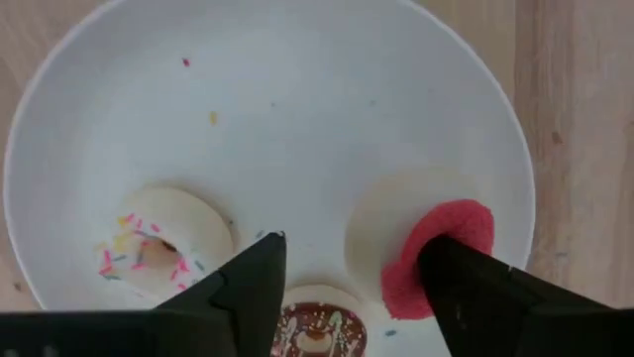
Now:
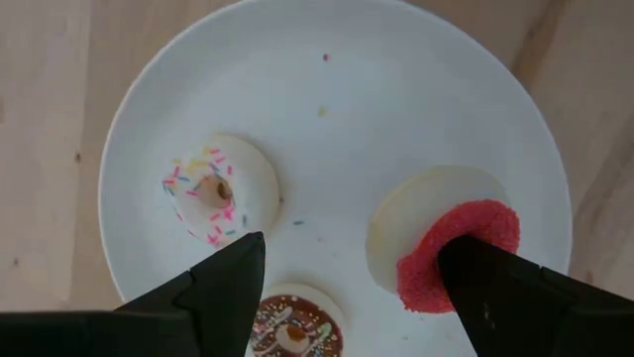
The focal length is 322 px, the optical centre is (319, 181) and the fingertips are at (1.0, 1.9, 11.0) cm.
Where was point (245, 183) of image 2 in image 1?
[182, 231]
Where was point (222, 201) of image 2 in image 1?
[173, 255]
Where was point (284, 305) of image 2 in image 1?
[287, 319]
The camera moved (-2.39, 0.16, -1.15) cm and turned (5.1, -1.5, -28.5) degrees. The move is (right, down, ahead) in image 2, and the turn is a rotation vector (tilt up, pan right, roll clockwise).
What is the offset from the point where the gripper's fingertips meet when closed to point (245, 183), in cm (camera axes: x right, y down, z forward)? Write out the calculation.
In image 1: (182, 231)
Lens distortion: small
Without the rotation = (182, 231) rotated by (-5.1, 1.5, 28.5) degrees = (176, 189)
Disparity in x = 176 - 245 = -69 px
Pixels from centre = 176 - 319 = -143 px
Depth = (focal length × move right - pixels from centre × move ahead) / disparity = (322 × (-2.39) - (-143) × (-1.15)) / (-69) = (-769.58 - 164.45) / (-69) = -934.03 / (-69) = 13.5 cm
Right of the camera = (x - centre x) × depth / focal length = (245 - 319) × 13.5 / 322 = -3.1 cm
Down from the camera = (y - centre y) × depth / focal length = (183 - 181) × 13.5 / 322 = 0.1 cm
From the fingertips = (right, down, depth) - fingertips = (-3.1, 0.1, 13.5) - (1.0, 1.9, 11.0) = (-4.1, -1.8, 2.5) cm
Between the fingers? no
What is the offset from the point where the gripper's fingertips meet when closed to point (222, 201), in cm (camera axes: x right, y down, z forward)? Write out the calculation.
In image 1: (173, 255)
Lens distortion: small
Without the rotation = (173, 255) rotated by (-5.1, 1.5, 28.5) degrees = (156, 206)
Disparity in x = 156 - 222 = -66 px
Pixels from centre = 156 - 319 = -163 px
Depth = (focal length × move right - pixels from centre × move ahead) / disparity = (322 × (-2.39) - (-163) × (-1.15)) / (-66) = (-769.58 - 187.45) / (-66) = -957.03 / (-66) = 14.5 cm
Right of the camera = (x - centre x) × depth / focal length = (222 - 319) × 14.5 / 322 = -4.4 cm
Down from the camera = (y - centre y) × depth / focal length = (201 - 181) × 14.5 / 322 = 0.9 cm
From the fingertips = (right, down, depth) - fingertips = (-4.4, 0.9, 14.5) - (1.0, 1.9, 11.0) = (-5.4, -1.0, 3.5) cm
Between the fingers? no
